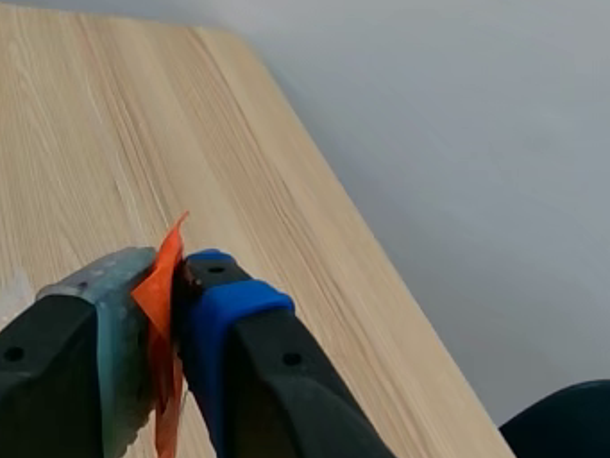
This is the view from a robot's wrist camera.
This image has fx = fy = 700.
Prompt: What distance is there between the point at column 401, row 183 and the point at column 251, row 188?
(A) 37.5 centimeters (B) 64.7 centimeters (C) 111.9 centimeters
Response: A

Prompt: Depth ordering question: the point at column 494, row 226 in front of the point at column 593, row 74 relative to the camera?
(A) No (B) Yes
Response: A

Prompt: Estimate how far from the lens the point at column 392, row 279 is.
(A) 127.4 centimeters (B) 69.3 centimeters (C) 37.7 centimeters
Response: B

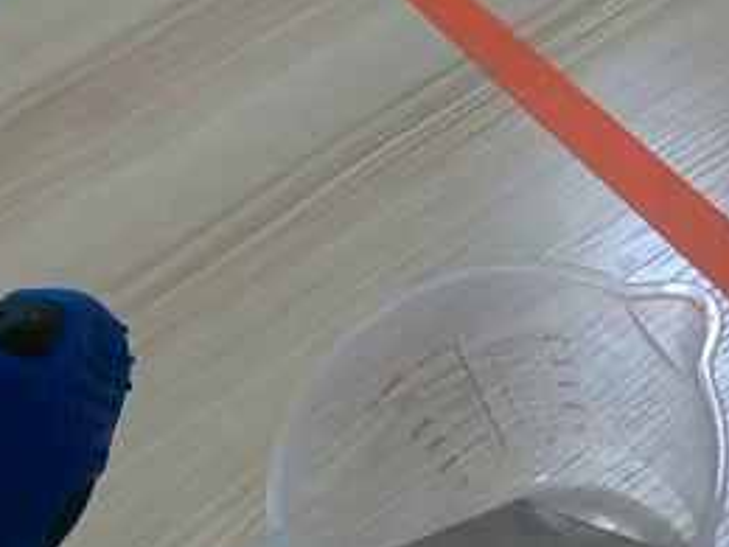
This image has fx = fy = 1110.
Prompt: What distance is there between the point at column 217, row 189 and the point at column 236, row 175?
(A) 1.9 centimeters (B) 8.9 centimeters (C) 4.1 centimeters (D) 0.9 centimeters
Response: D

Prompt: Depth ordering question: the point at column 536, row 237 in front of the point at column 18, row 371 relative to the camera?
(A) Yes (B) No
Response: B

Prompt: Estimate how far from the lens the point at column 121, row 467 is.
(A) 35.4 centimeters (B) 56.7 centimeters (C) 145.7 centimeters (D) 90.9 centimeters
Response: A

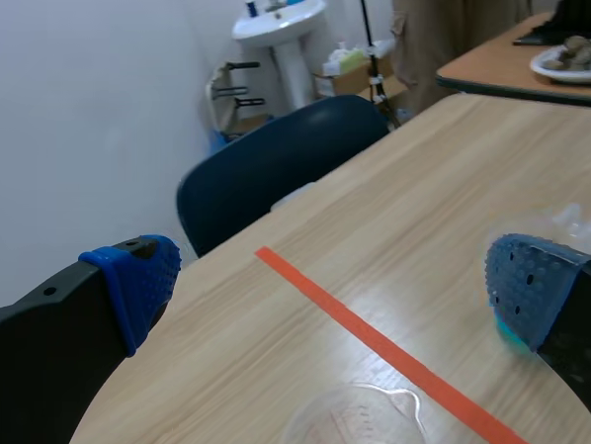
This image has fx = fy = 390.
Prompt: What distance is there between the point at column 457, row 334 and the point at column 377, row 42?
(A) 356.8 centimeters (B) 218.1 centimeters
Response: B

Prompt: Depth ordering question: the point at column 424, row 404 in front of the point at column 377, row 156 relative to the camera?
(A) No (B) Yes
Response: B

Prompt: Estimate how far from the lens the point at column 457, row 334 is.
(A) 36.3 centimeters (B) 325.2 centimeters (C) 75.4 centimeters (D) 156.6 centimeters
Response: A

